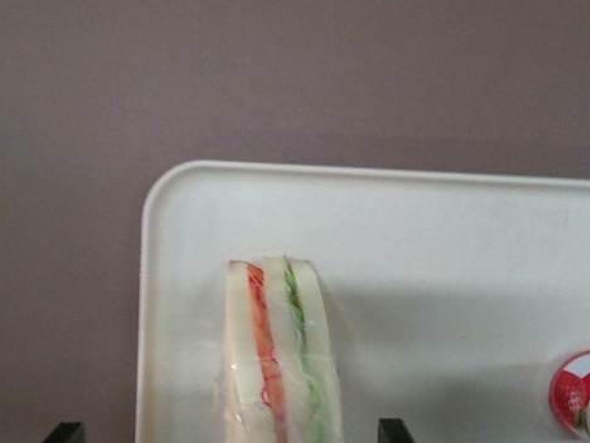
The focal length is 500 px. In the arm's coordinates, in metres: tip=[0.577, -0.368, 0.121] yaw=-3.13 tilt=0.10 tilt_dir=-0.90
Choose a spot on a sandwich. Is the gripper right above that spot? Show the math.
Sandwich: pixel (282, 406)
Going straight down, the gripper lands at: (244, 356)
Error right in the image ≈ 0.017 m
Error up in the image ≈ -0.016 m
Image right, in the arm's axes = (cos(yaw), sin(yaw)) = (cos(-3.13), sin(-3.13)) = (-1.000, -0.012)
Image up, in the arm's axes = (-sin(yaw), cos(yaw)) = (0.012, -1.000)
Move = error right · image right + error up · image up = 0.017 · (-1.000, -0.012) + (-0.016) · (0.012, -1.000) = (-0.017, 0.016) m
Target = tip + move = (0.577, -0.368) + (-0.017, 0.016) = (0.560, -0.352) m
Length of the move = √((-0.017)² + 0.016²) = 0.023 m
Lined up (within 0.02 m)? 0.023 ≥ 0.02, so no
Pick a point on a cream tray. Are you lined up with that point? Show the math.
Cream tray: pixel (466, 253)
Going straight down, the gripper lands at: (244, 356)
Error right in the image ≈ 0.117 m
Error up in the image ≈ 0.037 m
Image right, in the arm's axes = (cos(yaw), sin(yaw)) = (cos(-3.13), sin(-3.13)) = (-1.000, -0.012)
Image up, in the arm's axes = (-sin(yaw), cos(yaw)) = (0.012, -1.000)
Move = error right · image right + error up · image up = 0.117 · (-1.000, -0.012) + 0.037 · (0.012, -1.000) = (-0.117, -0.038) m
Target = tip + move = (0.577, -0.368) + (-0.117, -0.038) = (0.460, -0.406) m
Length of the move = √((-0.117)² + (-0.038)²) = 0.123 m
Lined up (within 0.02 m)? 0.123 ≥ 0.02, so no
